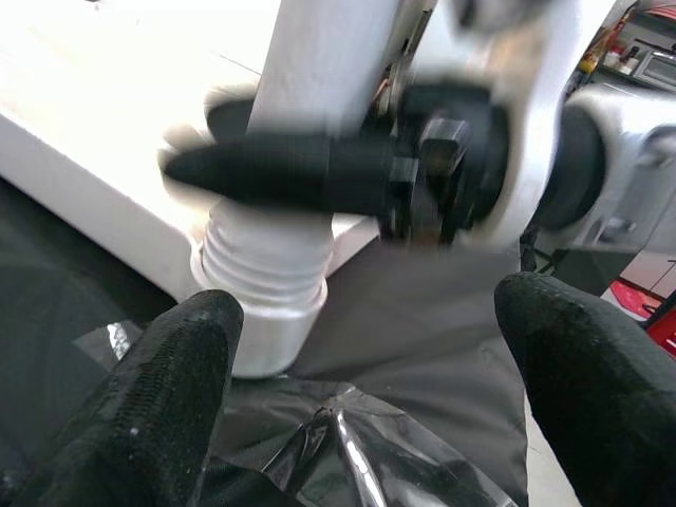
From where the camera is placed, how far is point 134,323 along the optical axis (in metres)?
0.191

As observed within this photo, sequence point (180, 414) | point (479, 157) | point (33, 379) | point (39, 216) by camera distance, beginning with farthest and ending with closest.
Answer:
1. point (39, 216)
2. point (33, 379)
3. point (479, 157)
4. point (180, 414)

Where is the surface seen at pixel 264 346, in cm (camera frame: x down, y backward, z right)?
(4.0, -18.2, -3.3)

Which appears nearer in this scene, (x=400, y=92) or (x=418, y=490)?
(x=400, y=92)

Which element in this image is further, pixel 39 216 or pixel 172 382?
pixel 39 216

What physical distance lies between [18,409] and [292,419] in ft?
0.313

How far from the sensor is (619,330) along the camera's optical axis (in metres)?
0.069

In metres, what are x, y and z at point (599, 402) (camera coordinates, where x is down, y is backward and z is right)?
(0.023, -0.065, 0.039)

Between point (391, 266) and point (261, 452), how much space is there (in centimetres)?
19.1

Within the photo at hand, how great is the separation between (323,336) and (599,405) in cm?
17.5

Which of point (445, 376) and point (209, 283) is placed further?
point (445, 376)

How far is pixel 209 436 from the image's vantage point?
0.078m

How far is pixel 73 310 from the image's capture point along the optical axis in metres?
0.184

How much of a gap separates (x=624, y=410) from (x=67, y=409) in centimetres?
16.5

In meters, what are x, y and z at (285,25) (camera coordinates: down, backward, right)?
(-0.069, -0.130, -0.017)

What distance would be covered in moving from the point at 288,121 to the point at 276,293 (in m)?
0.070

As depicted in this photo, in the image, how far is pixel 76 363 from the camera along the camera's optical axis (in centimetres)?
16.4

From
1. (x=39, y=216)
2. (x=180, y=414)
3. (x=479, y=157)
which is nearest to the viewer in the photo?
(x=180, y=414)

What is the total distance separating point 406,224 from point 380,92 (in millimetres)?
46

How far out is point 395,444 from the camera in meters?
0.188

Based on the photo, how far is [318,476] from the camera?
161 mm

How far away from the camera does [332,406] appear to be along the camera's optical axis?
19.2cm

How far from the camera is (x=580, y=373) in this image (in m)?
0.070
